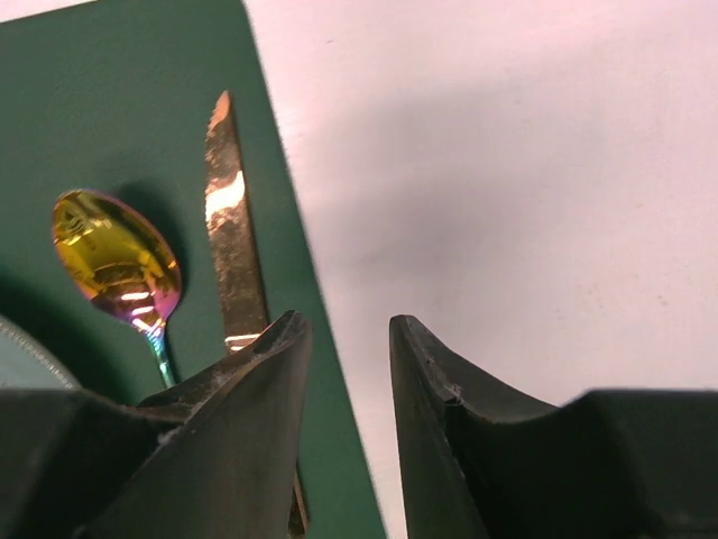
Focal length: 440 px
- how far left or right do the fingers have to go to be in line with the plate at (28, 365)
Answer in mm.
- left 133 millimeters
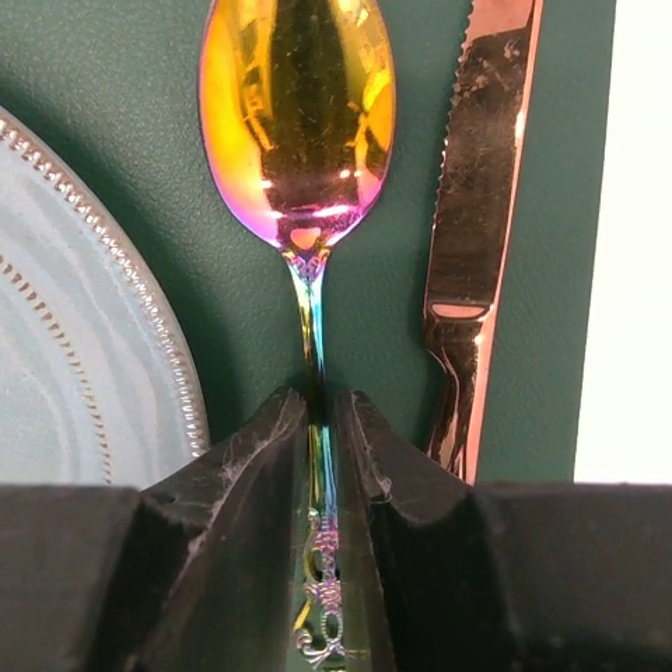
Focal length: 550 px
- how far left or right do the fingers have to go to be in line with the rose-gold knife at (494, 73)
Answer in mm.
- right 42 millimeters
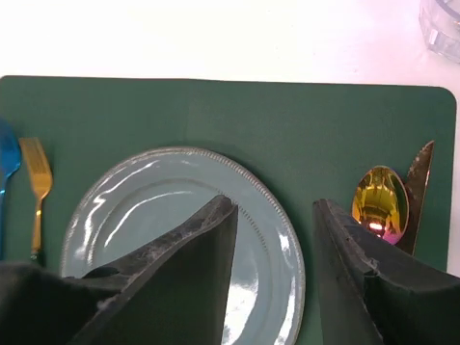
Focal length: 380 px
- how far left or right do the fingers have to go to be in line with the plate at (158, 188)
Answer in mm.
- left 102 millimeters
